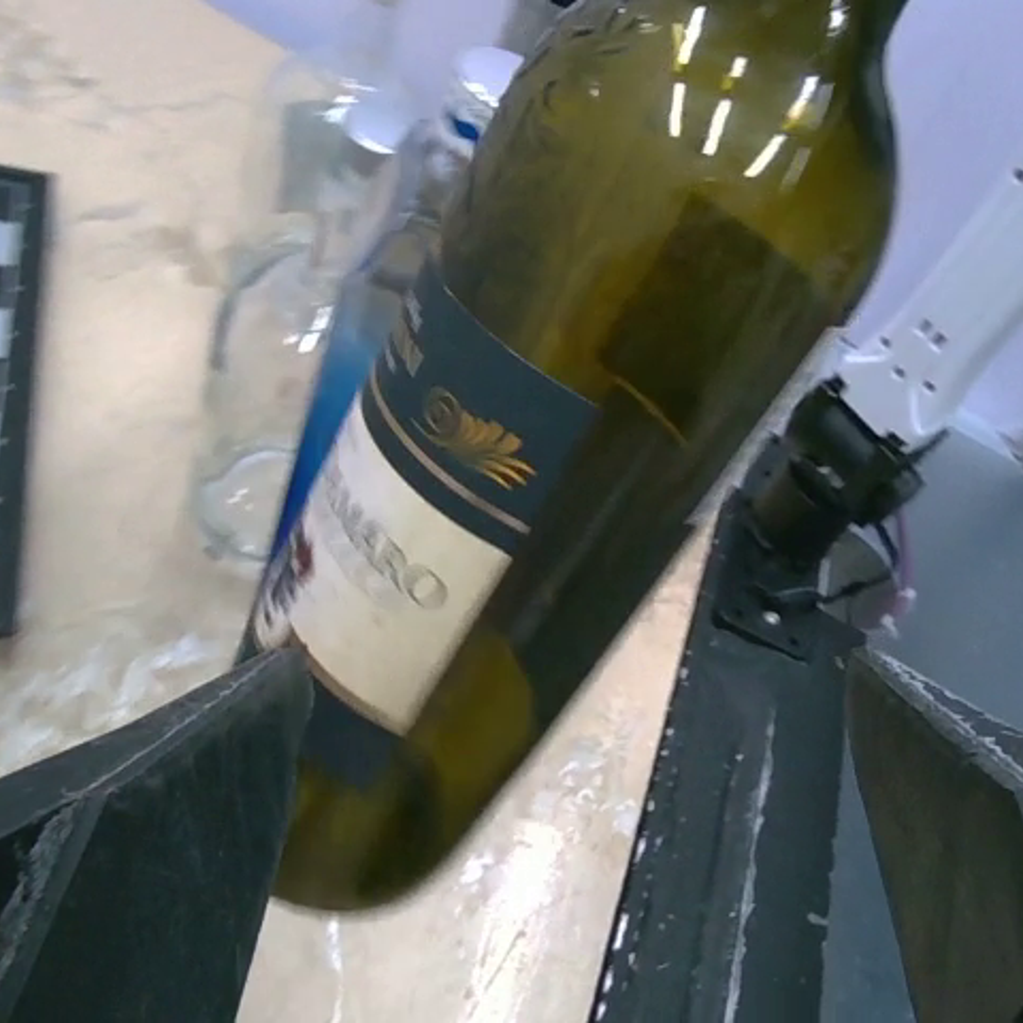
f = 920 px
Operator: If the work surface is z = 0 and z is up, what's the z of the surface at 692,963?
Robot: 0.000 metres
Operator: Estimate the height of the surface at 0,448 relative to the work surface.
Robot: 0.021 metres
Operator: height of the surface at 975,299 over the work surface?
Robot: 0.234 metres
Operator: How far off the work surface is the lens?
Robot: 0.421 metres
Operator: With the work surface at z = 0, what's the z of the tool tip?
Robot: 0.300 metres
